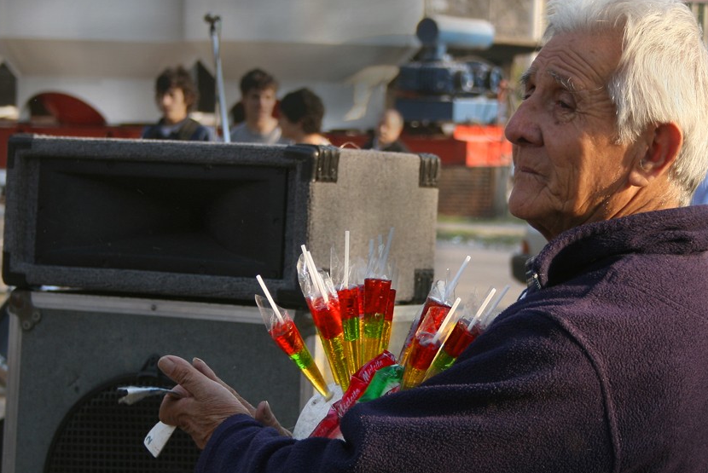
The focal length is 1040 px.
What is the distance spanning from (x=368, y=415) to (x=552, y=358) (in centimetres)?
24

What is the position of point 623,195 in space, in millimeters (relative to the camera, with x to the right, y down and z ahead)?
(383, -58, 1473)

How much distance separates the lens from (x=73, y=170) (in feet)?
8.36

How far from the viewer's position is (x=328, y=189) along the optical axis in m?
2.38

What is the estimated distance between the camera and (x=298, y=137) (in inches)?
203

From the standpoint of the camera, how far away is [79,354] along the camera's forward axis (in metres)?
2.57

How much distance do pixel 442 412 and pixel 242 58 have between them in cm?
602

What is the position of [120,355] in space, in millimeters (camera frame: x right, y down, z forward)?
(-567, 290, 2544)

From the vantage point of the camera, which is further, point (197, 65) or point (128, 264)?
point (197, 65)

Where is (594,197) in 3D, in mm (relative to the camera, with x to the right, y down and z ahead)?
(339, -55, 1468)

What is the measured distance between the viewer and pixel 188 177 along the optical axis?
2471mm

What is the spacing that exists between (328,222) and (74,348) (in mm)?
717

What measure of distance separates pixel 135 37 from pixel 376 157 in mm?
4833

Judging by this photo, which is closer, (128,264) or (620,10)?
(620,10)

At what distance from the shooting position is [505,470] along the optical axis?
4.01ft

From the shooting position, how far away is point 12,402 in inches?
103

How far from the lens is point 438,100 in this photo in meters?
9.81

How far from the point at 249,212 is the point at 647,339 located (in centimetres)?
133

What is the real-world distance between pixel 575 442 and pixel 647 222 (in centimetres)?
34

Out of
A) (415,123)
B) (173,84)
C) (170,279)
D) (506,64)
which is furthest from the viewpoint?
(506,64)

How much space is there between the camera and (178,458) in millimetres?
2470

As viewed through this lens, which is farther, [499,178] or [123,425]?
[499,178]

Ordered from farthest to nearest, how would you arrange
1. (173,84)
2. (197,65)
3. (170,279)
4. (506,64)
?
(506,64)
(197,65)
(173,84)
(170,279)
